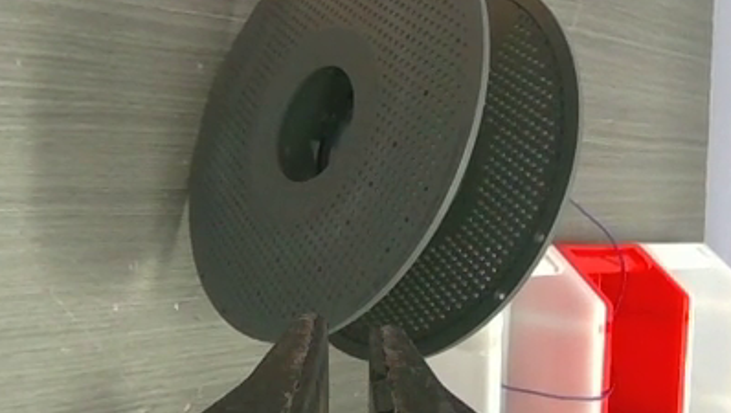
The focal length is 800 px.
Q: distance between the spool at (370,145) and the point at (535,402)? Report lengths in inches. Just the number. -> 13.2
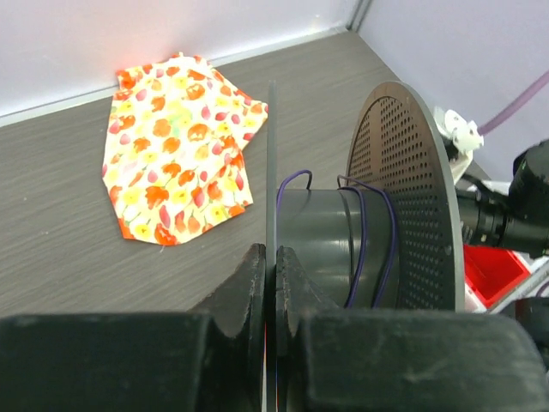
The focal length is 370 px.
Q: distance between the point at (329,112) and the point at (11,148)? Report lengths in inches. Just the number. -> 23.7
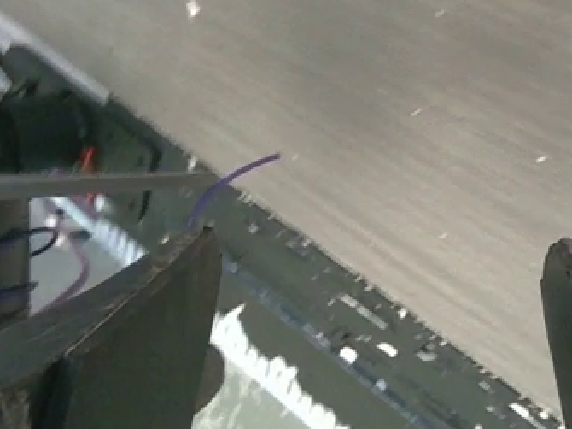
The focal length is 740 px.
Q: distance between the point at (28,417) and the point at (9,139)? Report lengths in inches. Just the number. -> 20.5
